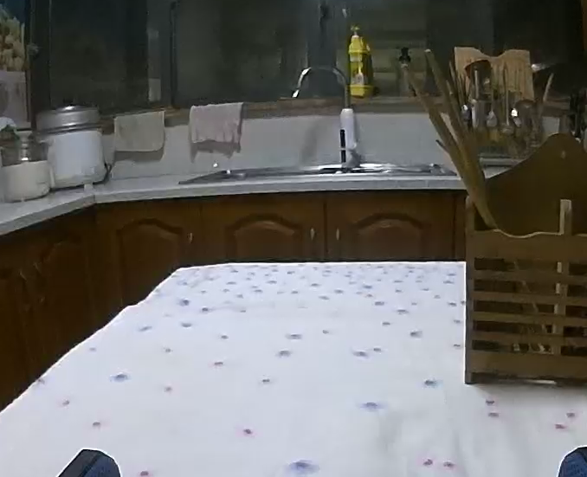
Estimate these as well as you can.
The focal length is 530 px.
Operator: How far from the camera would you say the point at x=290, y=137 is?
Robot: 1.99 meters
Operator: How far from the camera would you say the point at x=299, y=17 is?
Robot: 2.07 meters
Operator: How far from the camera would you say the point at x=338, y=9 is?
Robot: 2.04 meters
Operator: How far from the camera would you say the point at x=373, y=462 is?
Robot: 0.29 meters
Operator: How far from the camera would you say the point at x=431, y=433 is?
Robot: 0.31 meters
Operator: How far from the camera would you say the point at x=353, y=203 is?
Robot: 1.45 meters
